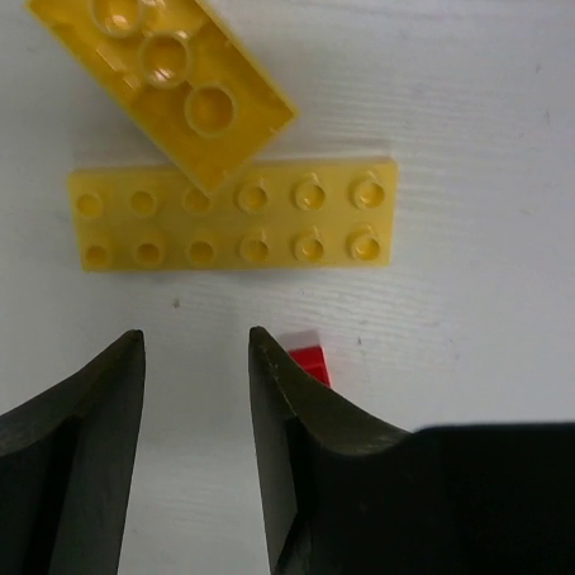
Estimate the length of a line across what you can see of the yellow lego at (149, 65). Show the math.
Actual span ≈ 3.0 cm
Edges: (115, 98), (210, 9)
Apparent span = √((210 - 115)² + (98 - 9)²) = 130 px
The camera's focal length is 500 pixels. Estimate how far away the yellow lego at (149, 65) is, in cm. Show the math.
Depth = focal length · actual span / apparent span = 500 · 3.0 / 130 = 11.5 cm
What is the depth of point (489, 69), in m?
0.132
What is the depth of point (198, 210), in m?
0.140
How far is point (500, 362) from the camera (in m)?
0.170
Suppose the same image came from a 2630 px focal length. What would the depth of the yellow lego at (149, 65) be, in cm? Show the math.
Depth = focal length · actual span / apparent span = 2630 · 3.0 / 130 = 60.7 cm
